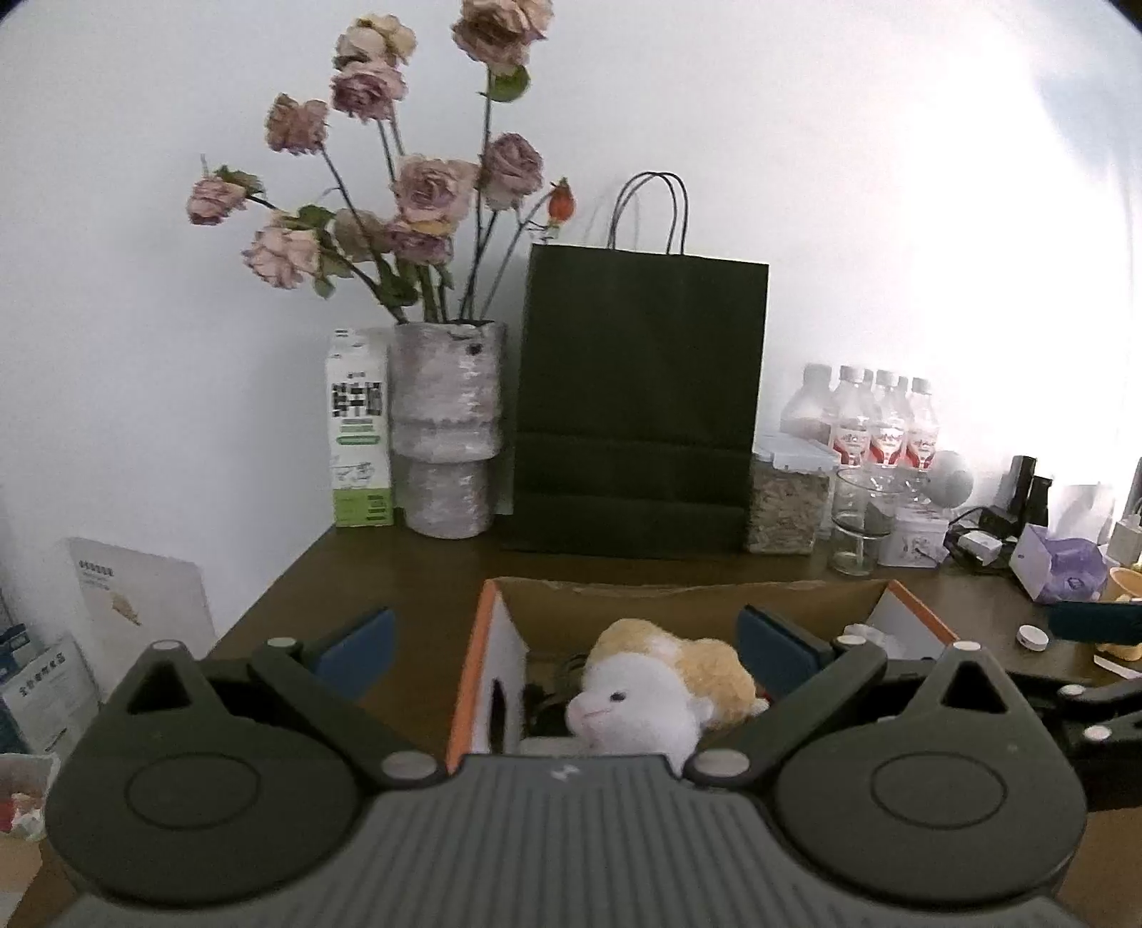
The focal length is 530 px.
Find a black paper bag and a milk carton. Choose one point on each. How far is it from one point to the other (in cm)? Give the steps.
Black paper bag: at (639, 407), depth ≈ 54.8 cm
Milk carton: at (359, 443), depth ≈ 58.4 cm
Gap in the image plane ≈ 31.7 cm
Depth gap = 58.4 - 54.8 = 3.6 cm
Distance = sqrt(gap in the image plane^2 + depth gap^2) = sqrt(31.7^2 + 3.6^2) = 31.9 cm
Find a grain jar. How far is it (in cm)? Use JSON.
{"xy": [789, 500], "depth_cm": 57.4}
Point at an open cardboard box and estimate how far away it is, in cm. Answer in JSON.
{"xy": [686, 593], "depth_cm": 38.0}
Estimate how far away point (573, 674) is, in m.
0.350
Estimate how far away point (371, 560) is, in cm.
53.6
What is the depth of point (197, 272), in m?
0.617
